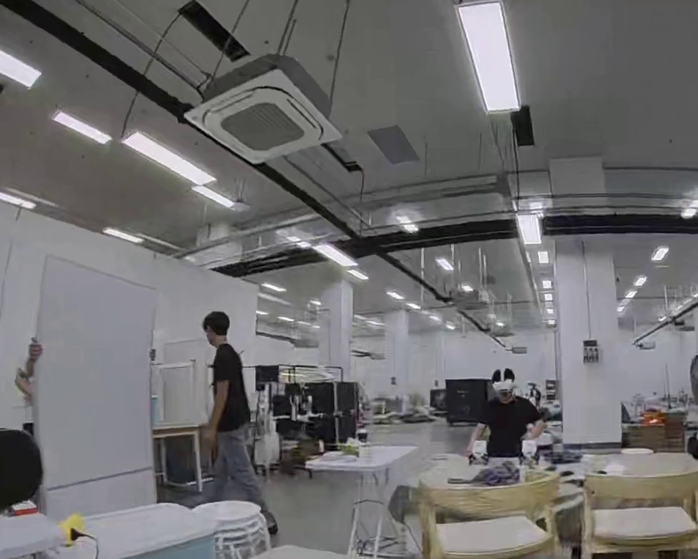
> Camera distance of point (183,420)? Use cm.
460.9 cm, roughly.
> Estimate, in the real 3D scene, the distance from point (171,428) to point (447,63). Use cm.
Estimated: 542.1 cm.
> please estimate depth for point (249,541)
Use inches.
The camera is 57.3 in from point (249,541).
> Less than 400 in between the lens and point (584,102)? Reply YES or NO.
YES
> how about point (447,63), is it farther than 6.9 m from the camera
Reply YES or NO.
NO
